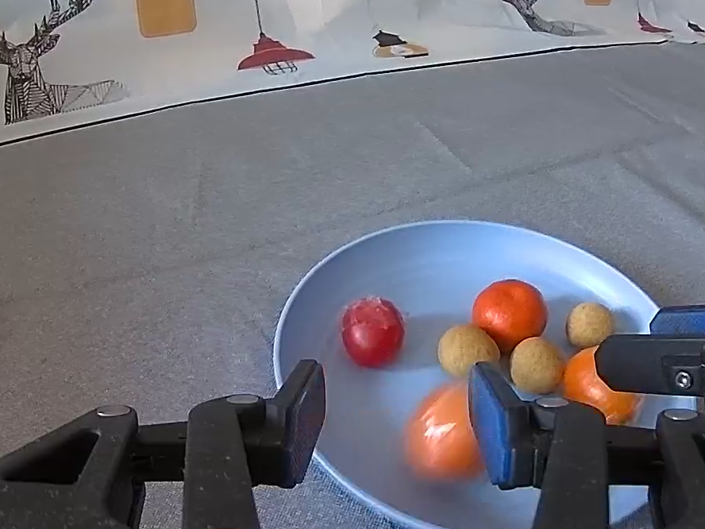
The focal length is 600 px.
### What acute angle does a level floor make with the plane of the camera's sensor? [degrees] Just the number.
49

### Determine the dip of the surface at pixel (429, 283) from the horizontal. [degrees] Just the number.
11

